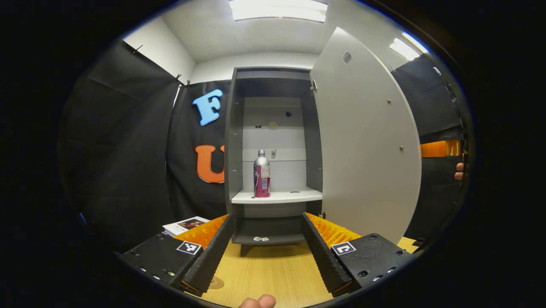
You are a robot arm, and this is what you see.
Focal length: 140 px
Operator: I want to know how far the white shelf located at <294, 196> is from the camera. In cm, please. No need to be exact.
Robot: 49 cm
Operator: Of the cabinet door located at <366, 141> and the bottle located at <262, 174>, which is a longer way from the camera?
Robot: the bottle
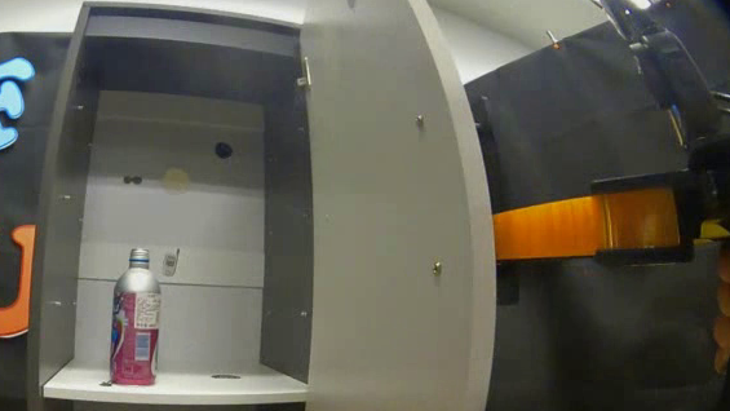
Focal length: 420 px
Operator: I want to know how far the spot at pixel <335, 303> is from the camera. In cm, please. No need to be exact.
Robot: 47 cm
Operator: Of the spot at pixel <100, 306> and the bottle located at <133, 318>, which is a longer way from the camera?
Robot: the spot at pixel <100, 306>
